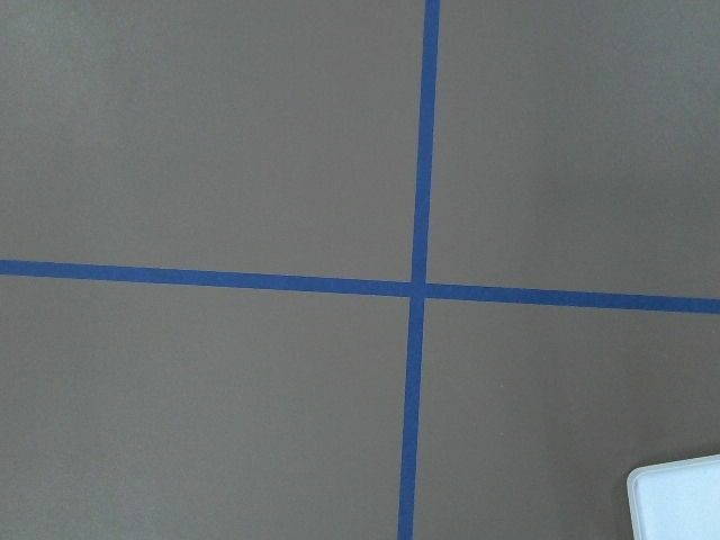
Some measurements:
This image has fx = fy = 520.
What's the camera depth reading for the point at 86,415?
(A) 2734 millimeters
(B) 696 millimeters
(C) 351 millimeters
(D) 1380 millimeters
C
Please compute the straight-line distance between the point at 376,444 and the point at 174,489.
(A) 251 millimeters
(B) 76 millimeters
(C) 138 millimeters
C
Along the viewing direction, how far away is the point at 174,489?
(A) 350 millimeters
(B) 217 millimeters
A
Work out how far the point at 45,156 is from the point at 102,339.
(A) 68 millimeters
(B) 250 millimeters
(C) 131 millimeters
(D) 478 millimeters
C
